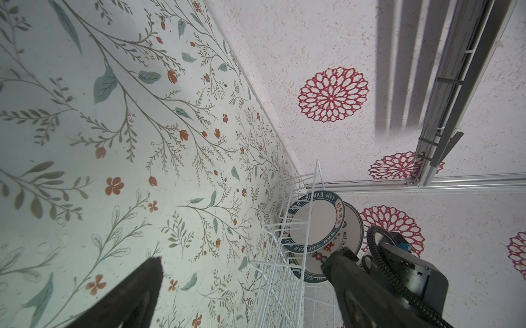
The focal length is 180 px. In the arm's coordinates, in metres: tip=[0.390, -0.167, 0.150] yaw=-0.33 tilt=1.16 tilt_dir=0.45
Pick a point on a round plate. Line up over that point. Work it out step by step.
Round plate: pixel (327, 215)
Going straight down, the gripper lands at: (107, 243)
Gap right in the picture ≈ 0.402 m
Gap up in the picture ≈ 0.013 m
Picture right, in the arm's axes = (cos(yaw), sin(yaw)) = (cos(-0.33), sin(-0.33)) = (0.946, -0.324)
Picture up, in the arm's axes = (-sin(yaw), cos(yaw)) = (0.324, 0.946)
Move = gap right * picture right + gap up * picture up = 0.402 * (0.946, -0.324) + 0.013 * (0.324, 0.946) = (0.385, -0.118) m
New position = tip + move = (0.390, -0.167) + (0.385, -0.118) = (0.775, -0.285) m
Distance to move = sqrt(0.385^2 + (-0.118)^2) = 0.403 m
Lined up before moving (within 0.02 m)? 0.403 >= 0.02, so no
